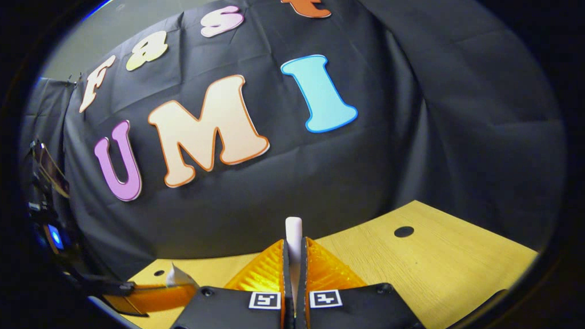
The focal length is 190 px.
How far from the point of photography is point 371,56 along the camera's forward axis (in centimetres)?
52.1

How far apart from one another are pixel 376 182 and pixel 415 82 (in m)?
0.486

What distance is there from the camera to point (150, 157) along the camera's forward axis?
49.3 centimetres

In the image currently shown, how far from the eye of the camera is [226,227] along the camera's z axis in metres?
0.536

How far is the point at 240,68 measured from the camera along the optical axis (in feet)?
1.651

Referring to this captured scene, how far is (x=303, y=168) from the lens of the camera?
537 millimetres

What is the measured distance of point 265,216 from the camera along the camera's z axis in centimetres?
54.2

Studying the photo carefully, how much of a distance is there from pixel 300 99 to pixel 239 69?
23.6 cm

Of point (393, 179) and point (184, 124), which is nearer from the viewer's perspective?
point (184, 124)

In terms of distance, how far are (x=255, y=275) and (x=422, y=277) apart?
34.5cm

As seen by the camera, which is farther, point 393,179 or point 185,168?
point 393,179

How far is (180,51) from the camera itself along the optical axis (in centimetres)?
47.5

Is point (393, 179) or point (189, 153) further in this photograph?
point (393, 179)

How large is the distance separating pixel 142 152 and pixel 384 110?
86.3cm

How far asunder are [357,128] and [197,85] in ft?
1.799

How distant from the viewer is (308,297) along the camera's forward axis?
0.062m

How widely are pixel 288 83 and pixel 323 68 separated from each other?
137 mm

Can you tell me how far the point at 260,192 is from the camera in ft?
1.753

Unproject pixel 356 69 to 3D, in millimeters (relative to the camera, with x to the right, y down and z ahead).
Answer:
(219, -372, 524)

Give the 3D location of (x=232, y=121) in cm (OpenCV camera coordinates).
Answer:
(-18.0, -14.6, 51.3)

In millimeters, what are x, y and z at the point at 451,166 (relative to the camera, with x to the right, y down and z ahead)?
(628, 10, 522)
